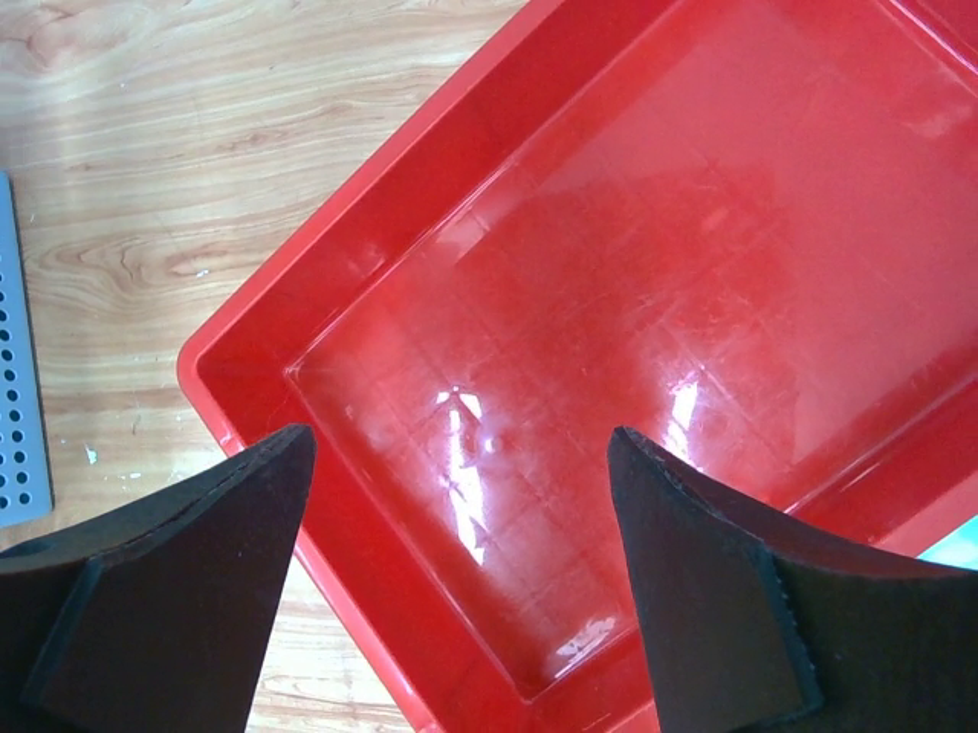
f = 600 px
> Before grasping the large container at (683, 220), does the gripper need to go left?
Nope
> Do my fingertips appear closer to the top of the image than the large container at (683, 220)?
Nope
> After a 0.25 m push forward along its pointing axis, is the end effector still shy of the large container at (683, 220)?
Nope
